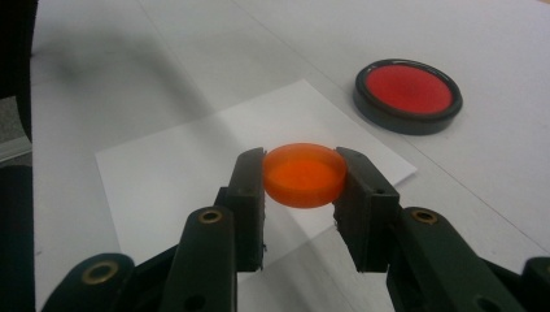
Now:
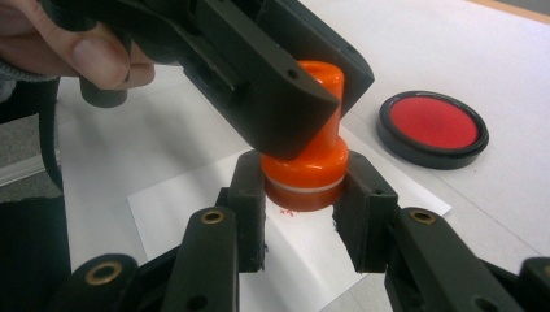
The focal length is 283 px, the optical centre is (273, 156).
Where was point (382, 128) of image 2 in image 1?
[357, 94]
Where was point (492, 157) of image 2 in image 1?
[464, 123]
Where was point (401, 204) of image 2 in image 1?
hidden
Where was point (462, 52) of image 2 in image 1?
[449, 26]
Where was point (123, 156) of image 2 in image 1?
[97, 116]
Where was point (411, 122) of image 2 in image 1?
[387, 89]
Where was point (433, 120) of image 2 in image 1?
[409, 87]
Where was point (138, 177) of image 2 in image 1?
[109, 136]
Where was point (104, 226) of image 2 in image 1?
[72, 181]
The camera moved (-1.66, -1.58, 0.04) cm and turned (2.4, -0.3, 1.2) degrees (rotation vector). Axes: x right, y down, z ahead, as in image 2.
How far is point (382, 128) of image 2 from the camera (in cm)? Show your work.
Same point in image 1: (357, 94)
Lens distortion: small
Corrected for the turn = (357, 94) rotated by (-2.4, 0.3, -1.2) degrees = (357, 104)
Disparity in x = 357 - 382 = -25 px
Pixels from centre = 357 - 273 = 84 px
Depth = (focal length × move right - pixels from centre × move ahead) / disparity = (283 × (-1.66) - 84 × 0.04) / (-25) = (-469.78 - 3.36) / (-25) = -473.14 / (-25) = 18.9 cm
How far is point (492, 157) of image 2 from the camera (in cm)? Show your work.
Same point in image 1: (464, 123)
Lens distortion: small
Corrected for the turn = (464, 123) rotated by (-2.4, 0.3, -1.2) degrees = (465, 131)
Disparity in x = 465 - 492 = -27 px
Pixels from centre = 465 - 273 = 192 px
Depth = (focal length × move right - pixels from centre × move ahead) / disparity = (283 × (-1.66) - 192 × 0.04) / (-27) = (-469.78 - 7.68) / (-27) = -477.46 / (-27) = 17.7 cm
